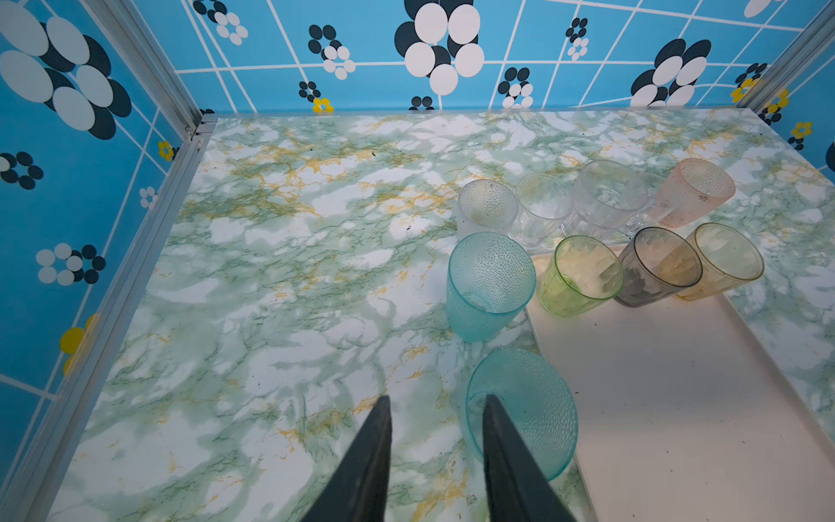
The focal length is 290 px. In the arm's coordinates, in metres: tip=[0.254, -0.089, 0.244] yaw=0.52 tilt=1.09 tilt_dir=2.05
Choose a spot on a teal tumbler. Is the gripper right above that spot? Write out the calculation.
Teal tumbler: at (514, 376)
Where the gripper would land: (414, 447)
Gap right in the picture ~ 0.072 m
Gap up in the picture ~ 0.038 m
Picture right, in the arm's axes = (cos(yaw), sin(yaw)) = (cos(0.52), sin(0.52)) = (0.868, 0.497)
Picture up, in the arm's axes = (-sin(yaw), cos(yaw)) = (-0.497, 0.868)
Move = gap right * picture right + gap up * picture up = 0.072 * (0.868, 0.497) + 0.038 * (-0.497, 0.868) = (0.044, 0.069) m
New position = tip + move = (0.254, -0.089) + (0.044, 0.069) = (0.298, -0.020) m
Distance to move = sqrt(0.044**2 + 0.069**2) = 0.082 m
Lined up (within 0.02 m)? 0.082 >= 0.02, so no
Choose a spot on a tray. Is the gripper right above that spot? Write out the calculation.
Tray: at (703, 443)
Where the gripper would land: (414, 447)
Gap right in the picture ~ 0.295 m
Gap up in the picture ~ 0.000 m
Picture right, in the arm's axes = (cos(yaw), sin(yaw)) = (cos(0.52), sin(0.52)) = (0.868, 0.497)
Picture up, in the arm's axes = (-sin(yaw), cos(yaw)) = (-0.497, 0.868)
Move = gap right * picture right + gap up * picture up = 0.295 * (0.868, 0.497) + 0.000 * (-0.497, 0.868) = (0.256, 0.147) m
New position = tip + move = (0.254, -0.089) + (0.256, 0.147) = (0.510, 0.058) m
Distance to move = sqrt(0.256**2 + 0.147**2) = 0.295 m
Lined up (within 0.02 m)? 0.295 >= 0.02, so no
